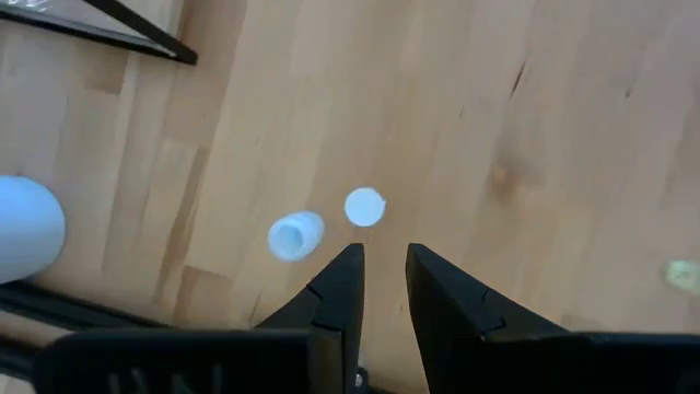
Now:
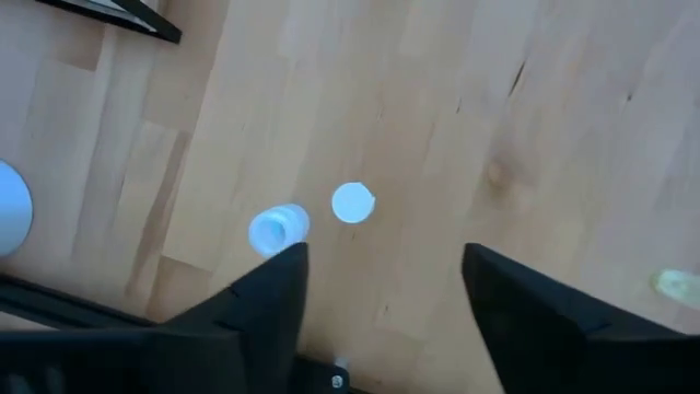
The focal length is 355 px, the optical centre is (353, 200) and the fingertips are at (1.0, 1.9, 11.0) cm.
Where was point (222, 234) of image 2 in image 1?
[242, 243]
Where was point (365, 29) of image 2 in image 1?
[370, 41]
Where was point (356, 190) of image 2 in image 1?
[367, 196]
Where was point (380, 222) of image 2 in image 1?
[391, 224]
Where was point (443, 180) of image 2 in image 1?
[450, 183]
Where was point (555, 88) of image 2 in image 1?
[555, 87]
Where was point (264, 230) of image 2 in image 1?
[282, 236]
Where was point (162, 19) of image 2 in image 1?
[180, 44]
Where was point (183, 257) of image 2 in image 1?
[205, 266]
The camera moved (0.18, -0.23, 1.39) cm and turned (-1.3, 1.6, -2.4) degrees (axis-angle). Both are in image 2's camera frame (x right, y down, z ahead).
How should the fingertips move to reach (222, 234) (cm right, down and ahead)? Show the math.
In image 1: (242, 243)
Lens distortion: small
Corrected for the turn = (242, 243) rotated by (1.3, -1.6, 2.4) degrees = (230, 230)
Disparity in x = 230 - 222 = 8 px, too small to triangulate
Depth by eye: about 30.1 cm
Right of the camera = (x - centre x) * depth / focal length = (222 - 353) * 30.1 / 355 = -11.1 cm
Down from the camera = (y - centre y) * depth / focal length = (234 - 200) * 30.1 / 355 = 2.9 cm
Offset = (right, down, depth) - fingertips = (-11.1, 2.9, 30.1) - (1.0, 1.9, 11.0) = (-12.1, 1.0, 19.1) cm
If I closed now, would that point be between the fingertips? no
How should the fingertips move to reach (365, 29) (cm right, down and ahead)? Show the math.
In image 1: (370, 41)
Lens distortion: small
Corrected for the turn = (370, 41) rotated by (1.3, -1.6, 2.4) degrees = (367, 32)
Disparity in y = 32 - 29 = 3 px, too small to triangulate
Depth by eye: about 28.5 cm
Right of the camera = (x - centre x) * depth / focal length = (365 - 353) * 28.5 / 355 = 1.0 cm
Down from the camera = (y - centre y) * depth / focal length = (29 - 200) * 28.5 / 355 = -13.7 cm
Offset = (right, down, depth) - fingertips = (1.0, -13.7, 28.5) - (1.0, 1.9, 11.0) = (0.0, -15.6, 17.5) cm
If I closed now, would that point be between the fingertips? no
